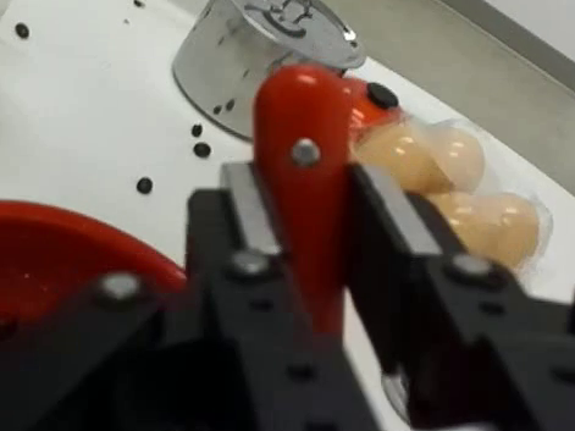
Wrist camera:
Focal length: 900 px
The point at (253, 402) appears at a camera distance of 9.8 cm.
The point at (352, 20) is farther from the camera than the point at (429, 414) by 245.0 cm.
From the viewpoint, the point at (130, 119) is farther than the point at (7, 246) by approximately 17.6 cm.
The point at (253, 402) and the point at (205, 103) are 42.0 cm apart.
